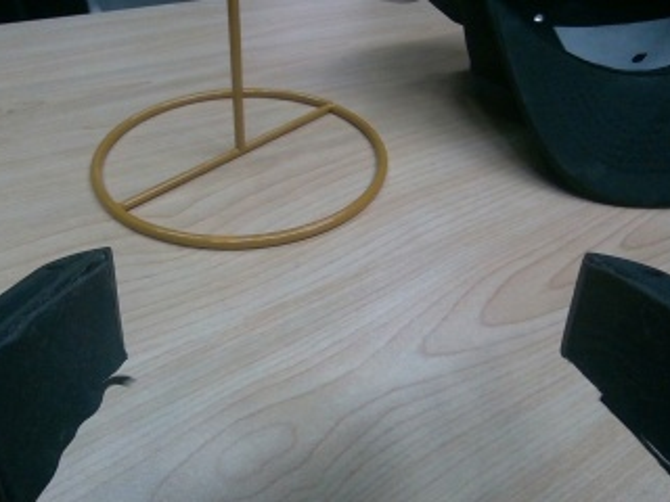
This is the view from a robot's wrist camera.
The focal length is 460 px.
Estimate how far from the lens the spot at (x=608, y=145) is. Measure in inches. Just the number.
9.5
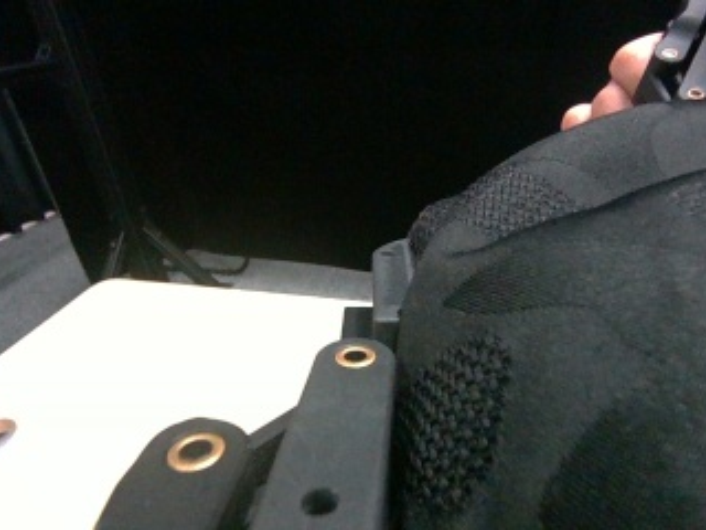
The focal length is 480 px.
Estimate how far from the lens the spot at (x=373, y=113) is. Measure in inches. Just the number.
44.8
